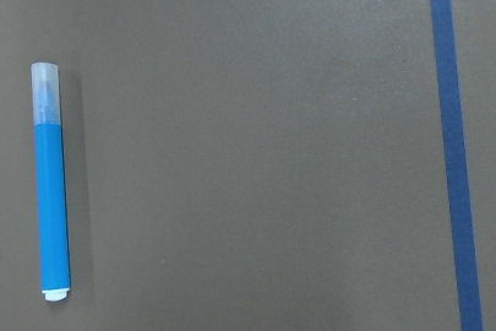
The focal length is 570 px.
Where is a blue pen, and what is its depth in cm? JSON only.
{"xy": [50, 166], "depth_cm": 31.8}
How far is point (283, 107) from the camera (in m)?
0.306
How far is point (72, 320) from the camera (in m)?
0.318
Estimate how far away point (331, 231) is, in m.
0.296
